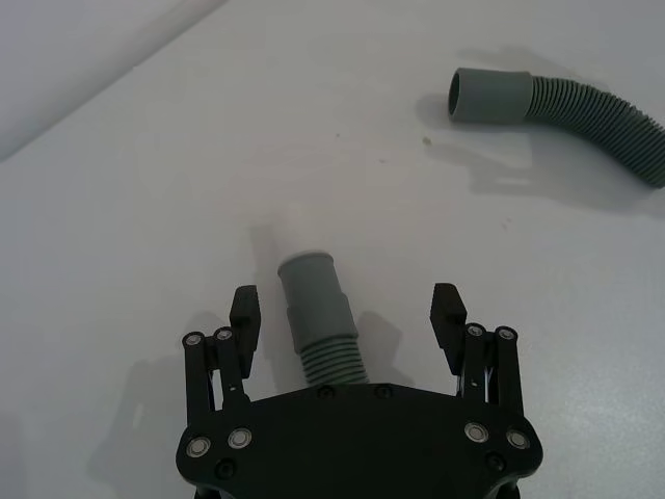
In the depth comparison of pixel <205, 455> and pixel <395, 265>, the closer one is pixel <205, 455>.
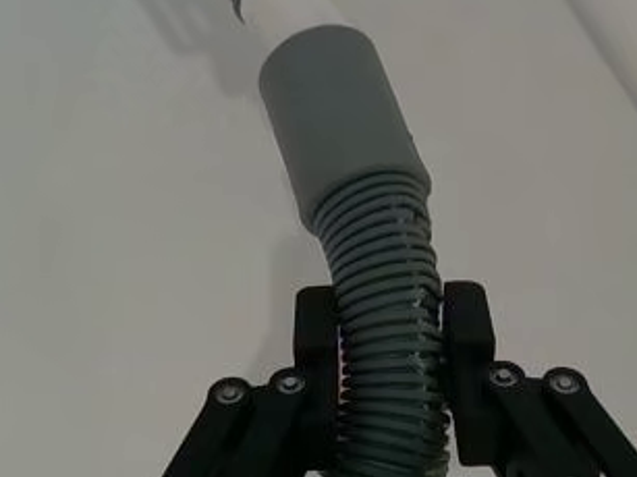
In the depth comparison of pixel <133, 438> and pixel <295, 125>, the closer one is pixel <295, 125>.
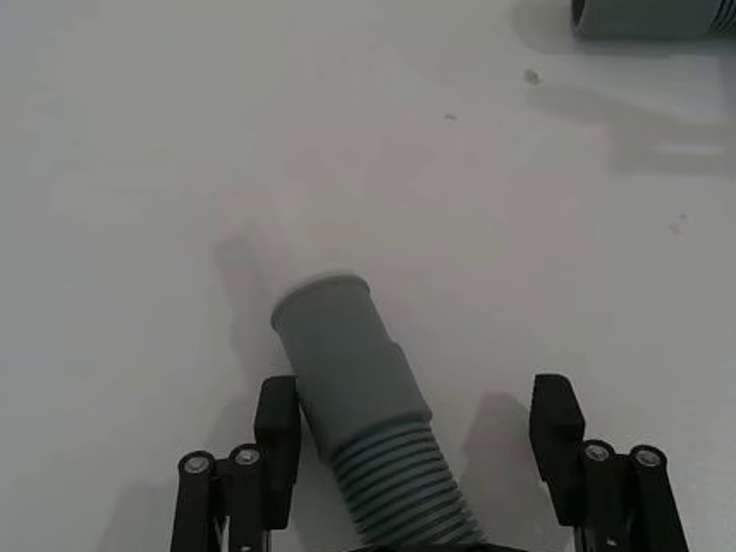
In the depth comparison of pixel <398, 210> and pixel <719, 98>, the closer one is pixel <398, 210>.
